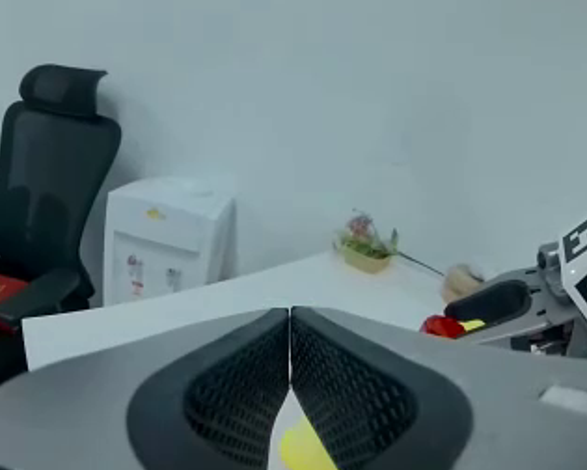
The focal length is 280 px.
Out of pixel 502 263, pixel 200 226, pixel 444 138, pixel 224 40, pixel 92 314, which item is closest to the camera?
pixel 92 314

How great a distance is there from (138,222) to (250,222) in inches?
15.99

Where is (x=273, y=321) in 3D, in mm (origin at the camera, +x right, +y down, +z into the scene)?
(-8, 33, 107)

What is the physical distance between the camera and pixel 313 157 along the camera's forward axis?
933 mm

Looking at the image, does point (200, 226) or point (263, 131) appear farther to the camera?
point (263, 131)

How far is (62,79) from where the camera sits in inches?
26.67

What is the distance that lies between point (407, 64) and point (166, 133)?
2.942 ft

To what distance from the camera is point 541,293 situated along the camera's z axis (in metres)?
0.229

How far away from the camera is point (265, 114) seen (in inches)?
34.61

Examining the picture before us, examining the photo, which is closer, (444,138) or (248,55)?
(248,55)

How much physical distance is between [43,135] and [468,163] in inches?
60.47

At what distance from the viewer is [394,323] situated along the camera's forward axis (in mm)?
576

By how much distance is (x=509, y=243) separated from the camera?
1074 millimetres

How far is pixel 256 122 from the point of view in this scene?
0.888 metres

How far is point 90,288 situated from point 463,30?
1612 mm

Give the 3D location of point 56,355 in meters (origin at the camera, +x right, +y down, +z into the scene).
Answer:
(-0.296, 0.171, 0.300)

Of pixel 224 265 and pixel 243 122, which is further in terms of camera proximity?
pixel 224 265

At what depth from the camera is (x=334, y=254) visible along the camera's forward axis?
0.880 m

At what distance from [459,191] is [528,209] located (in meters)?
0.392

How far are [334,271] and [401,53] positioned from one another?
771 mm

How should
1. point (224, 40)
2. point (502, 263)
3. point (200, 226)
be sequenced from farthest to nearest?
1. point (502, 263)
2. point (224, 40)
3. point (200, 226)

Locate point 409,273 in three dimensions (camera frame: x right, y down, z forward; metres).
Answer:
(0.353, 0.126, 0.851)

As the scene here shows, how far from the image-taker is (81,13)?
28.24 inches
